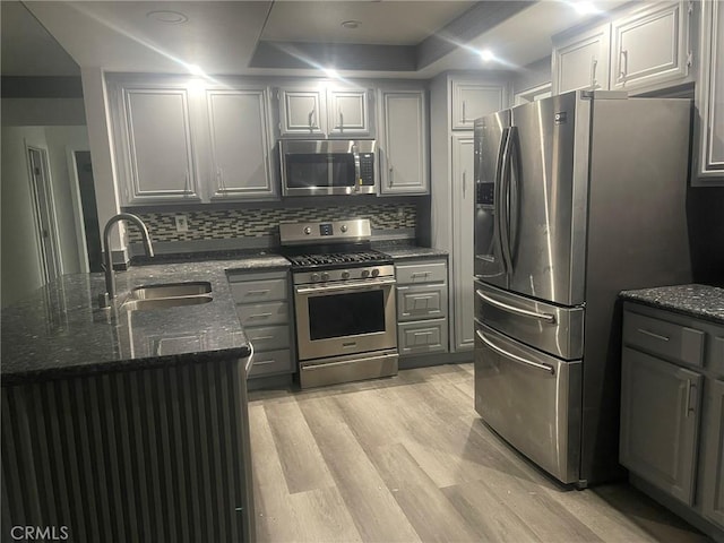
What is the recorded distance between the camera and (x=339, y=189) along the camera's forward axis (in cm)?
382

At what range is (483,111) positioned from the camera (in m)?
3.83

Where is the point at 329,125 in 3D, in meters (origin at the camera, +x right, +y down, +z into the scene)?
(-0.24, -1.10, 3.82)

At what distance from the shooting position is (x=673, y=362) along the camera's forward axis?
200 centimetres

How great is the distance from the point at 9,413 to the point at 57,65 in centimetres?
332

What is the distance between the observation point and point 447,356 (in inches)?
163

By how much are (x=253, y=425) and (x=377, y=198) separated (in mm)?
2094

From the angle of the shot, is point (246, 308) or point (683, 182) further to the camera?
point (246, 308)

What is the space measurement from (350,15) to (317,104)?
85cm

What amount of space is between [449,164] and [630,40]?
155 cm

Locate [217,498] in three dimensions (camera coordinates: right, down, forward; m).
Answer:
(-0.45, 0.71, 1.59)

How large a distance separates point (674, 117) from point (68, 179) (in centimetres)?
560

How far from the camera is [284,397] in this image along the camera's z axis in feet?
11.6

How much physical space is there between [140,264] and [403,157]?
2.13 meters

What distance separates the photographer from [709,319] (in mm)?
1835

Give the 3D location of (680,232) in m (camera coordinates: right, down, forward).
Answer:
(1.44, -0.18, 2.31)

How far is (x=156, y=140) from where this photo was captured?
3.52 metres

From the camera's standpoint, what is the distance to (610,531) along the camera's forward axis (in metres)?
2.06

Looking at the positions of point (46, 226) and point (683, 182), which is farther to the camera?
point (46, 226)

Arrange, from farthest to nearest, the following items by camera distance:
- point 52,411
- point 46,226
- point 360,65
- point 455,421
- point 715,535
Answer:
point 46,226
point 360,65
point 455,421
point 715,535
point 52,411

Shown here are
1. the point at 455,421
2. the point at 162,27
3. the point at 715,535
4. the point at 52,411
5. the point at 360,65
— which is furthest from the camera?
the point at 360,65

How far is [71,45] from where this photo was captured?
2.74 m
